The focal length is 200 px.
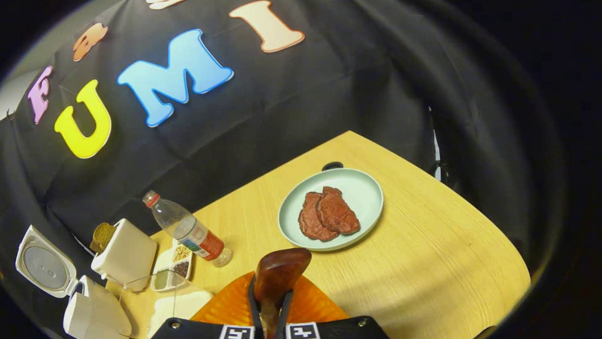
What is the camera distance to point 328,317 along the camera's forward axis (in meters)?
0.07

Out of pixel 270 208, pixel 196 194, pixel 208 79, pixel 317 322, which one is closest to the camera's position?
pixel 317 322

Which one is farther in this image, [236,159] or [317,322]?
[236,159]

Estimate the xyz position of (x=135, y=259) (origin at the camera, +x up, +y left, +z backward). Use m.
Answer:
(-0.289, 0.469, -0.368)

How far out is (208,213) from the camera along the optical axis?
56.7cm

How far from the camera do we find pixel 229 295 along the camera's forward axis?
0.09 meters

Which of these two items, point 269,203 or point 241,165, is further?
point 241,165

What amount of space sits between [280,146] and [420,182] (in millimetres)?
482

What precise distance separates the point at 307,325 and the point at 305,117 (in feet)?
2.20

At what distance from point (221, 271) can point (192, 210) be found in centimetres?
45.2

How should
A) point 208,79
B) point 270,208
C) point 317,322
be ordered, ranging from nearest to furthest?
point 317,322 → point 270,208 → point 208,79

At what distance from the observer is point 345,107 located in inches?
26.81

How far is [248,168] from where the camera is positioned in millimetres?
697

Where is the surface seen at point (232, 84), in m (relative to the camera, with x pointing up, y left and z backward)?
(0.325, 0.213, -0.577)

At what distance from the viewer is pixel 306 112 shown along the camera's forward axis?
664 mm

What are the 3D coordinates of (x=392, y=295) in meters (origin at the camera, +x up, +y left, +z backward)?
(-0.180, -0.132, -0.192)

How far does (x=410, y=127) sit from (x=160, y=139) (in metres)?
0.97

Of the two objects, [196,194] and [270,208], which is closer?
[270,208]

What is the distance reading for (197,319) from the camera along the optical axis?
0.195 ft

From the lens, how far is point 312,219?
35.7 centimetres

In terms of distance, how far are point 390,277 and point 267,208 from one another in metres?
0.33

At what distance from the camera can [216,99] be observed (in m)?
0.58

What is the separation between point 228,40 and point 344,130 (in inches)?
21.92
